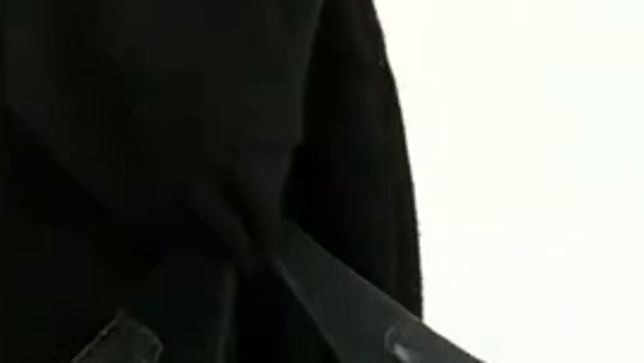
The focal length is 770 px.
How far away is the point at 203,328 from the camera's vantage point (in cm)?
7.2

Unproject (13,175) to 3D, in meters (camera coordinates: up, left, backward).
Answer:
(0.001, 0.053, -0.127)

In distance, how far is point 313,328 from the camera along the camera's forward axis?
0.074m

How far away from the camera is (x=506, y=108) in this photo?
0.240m

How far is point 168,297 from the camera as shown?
0.256 ft

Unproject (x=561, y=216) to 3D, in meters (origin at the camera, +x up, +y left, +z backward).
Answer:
(-0.010, -0.074, -0.266)

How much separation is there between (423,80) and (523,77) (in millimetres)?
33

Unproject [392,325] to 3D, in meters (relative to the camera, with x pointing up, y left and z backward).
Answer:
(-0.013, -0.006, -0.076)

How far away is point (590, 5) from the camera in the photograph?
9.34 inches

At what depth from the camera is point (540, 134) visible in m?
0.249

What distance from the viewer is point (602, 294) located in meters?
0.288

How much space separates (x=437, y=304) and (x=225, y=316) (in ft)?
0.621

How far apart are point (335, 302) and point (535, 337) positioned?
219 mm

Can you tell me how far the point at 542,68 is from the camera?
0.239 metres

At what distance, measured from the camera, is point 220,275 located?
85 mm
